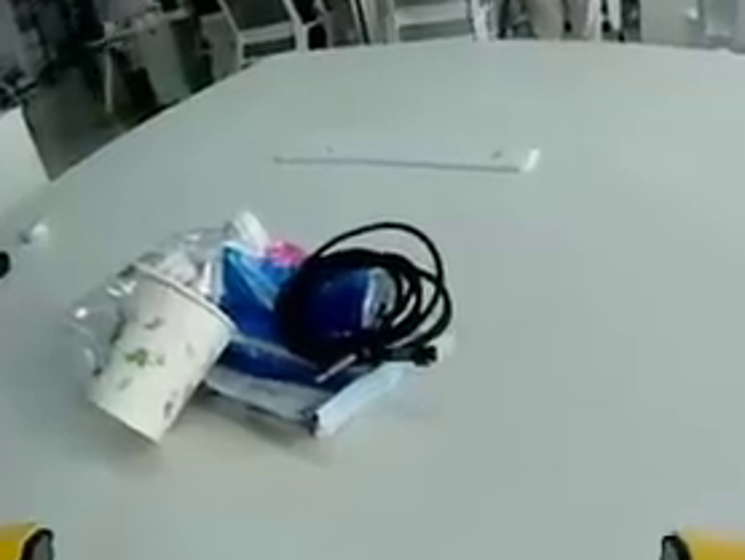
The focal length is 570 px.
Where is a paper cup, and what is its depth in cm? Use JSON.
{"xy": [175, 330], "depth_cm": 30.1}
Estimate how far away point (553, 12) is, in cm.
241.5
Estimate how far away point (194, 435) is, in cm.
31.9
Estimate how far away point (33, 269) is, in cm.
56.7
